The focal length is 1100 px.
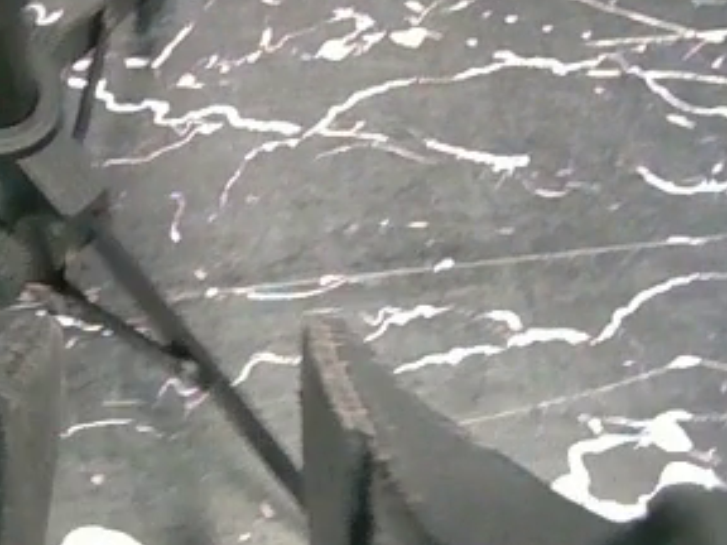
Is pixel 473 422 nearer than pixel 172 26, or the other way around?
pixel 473 422

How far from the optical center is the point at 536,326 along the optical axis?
27.9 centimetres

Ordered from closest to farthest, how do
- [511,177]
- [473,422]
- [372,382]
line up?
[372,382]
[473,422]
[511,177]

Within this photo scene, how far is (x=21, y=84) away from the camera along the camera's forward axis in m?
0.171

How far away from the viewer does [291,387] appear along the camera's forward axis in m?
0.262

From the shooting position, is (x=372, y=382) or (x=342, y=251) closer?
(x=372, y=382)

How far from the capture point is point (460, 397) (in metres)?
0.268

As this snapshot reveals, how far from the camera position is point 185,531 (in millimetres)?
245

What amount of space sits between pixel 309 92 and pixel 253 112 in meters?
0.017

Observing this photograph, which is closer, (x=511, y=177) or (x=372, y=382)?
(x=372, y=382)

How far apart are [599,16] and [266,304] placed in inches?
5.25

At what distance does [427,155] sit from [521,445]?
0.260 feet

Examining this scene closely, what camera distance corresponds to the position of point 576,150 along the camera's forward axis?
30.2 cm

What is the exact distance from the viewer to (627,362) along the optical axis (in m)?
0.279

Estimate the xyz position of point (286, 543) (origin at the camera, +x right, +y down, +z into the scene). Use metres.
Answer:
(-0.018, 0.060, 0.247)

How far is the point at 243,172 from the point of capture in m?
0.282

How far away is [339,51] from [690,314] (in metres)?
0.115

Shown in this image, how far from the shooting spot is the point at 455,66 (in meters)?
0.306

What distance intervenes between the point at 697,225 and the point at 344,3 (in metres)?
0.113

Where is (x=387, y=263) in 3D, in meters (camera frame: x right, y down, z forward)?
(0.005, -0.003, 0.279)

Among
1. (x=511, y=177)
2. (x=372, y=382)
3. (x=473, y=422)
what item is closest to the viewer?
(x=372, y=382)

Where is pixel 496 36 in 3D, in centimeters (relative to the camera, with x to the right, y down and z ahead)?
(3.7, -6.7, 31.3)
